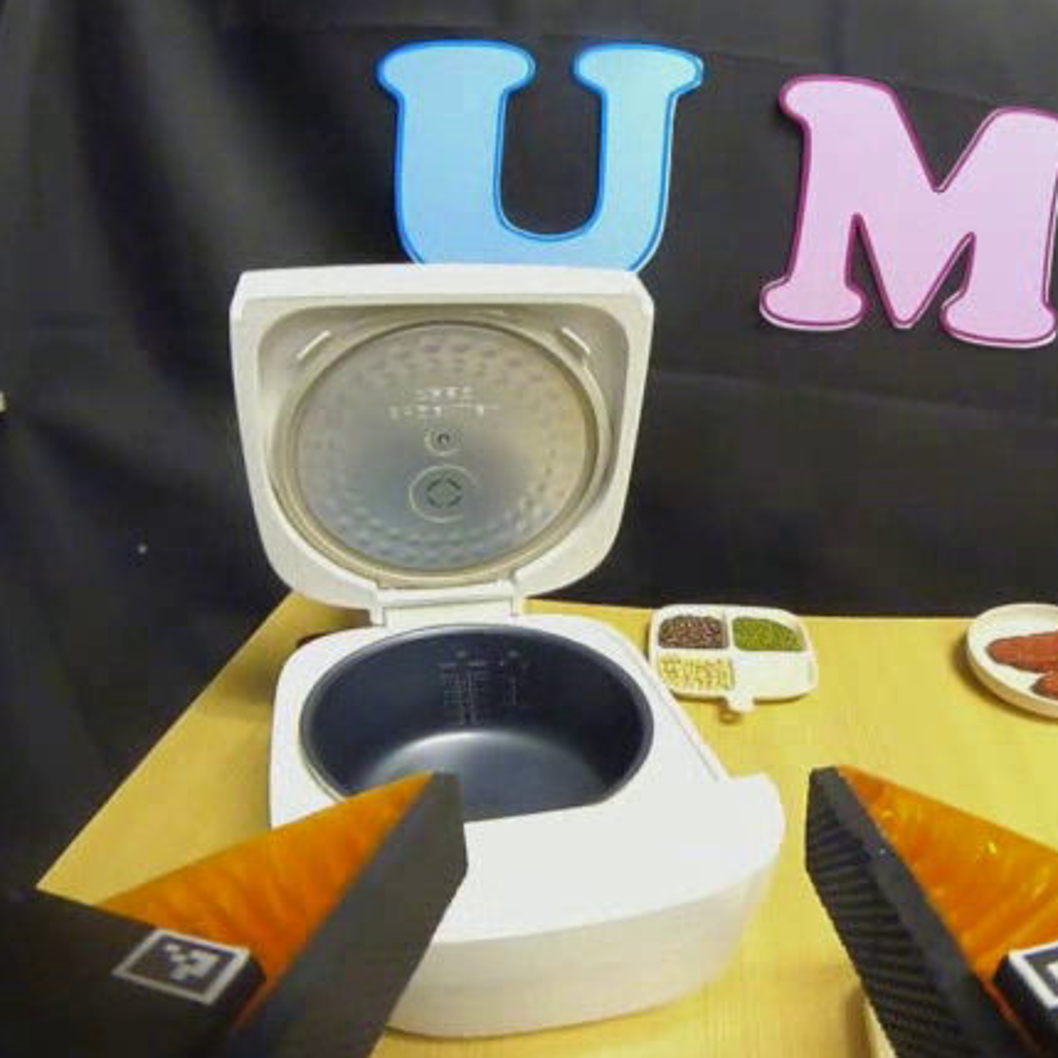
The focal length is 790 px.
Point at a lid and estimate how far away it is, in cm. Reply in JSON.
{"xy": [440, 376], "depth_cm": 43.1}
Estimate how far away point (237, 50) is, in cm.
66.3
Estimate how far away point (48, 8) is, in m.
0.60
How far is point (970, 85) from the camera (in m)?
0.72
